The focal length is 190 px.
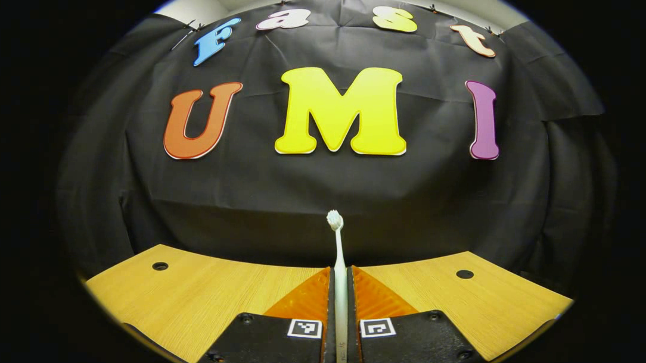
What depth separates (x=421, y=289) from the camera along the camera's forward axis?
309 mm

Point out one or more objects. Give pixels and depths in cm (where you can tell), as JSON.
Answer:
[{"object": "desktop", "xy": [201, 293], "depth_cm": 26.5}, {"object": "white toothbrush", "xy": [338, 251]}]

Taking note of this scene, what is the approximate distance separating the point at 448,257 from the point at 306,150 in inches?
21.16

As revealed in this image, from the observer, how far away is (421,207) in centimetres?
43.9

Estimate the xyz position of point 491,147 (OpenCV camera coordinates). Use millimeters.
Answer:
(529, -133, 421)

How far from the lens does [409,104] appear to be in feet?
1.467

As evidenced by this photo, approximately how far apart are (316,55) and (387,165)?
1.468 ft

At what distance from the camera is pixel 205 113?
464 mm

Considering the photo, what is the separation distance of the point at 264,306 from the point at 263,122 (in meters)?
0.473

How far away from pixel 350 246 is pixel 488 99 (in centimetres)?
72.0

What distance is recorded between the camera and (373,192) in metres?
0.437

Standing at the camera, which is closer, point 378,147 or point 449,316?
point 449,316

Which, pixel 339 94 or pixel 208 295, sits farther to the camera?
pixel 339 94

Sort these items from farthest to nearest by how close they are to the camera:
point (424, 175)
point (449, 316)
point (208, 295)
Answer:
1. point (424, 175)
2. point (208, 295)
3. point (449, 316)

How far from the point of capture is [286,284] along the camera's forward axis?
0.356 metres

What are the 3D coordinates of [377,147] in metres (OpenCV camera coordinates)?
(0.130, -0.096, 0.441)

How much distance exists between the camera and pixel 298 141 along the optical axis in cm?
45.0

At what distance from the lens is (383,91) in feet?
1.480
